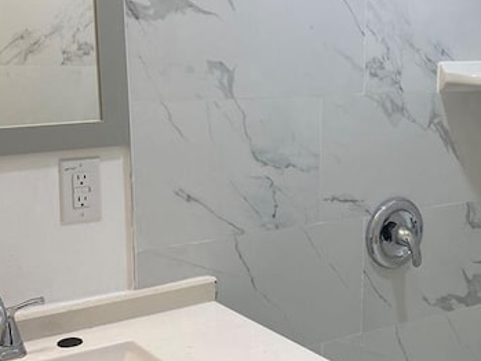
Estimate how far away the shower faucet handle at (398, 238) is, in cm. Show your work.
Edge pixels: (394, 197), (394, 270)
Real span ≈ 17.7 cm
Span in pixels = 270 - 197 = 73 px
Focal length ≈ 890 px
Distance = focal length · real span / span in pixels = 890 · 17.7 / 73 = 215.8 cm
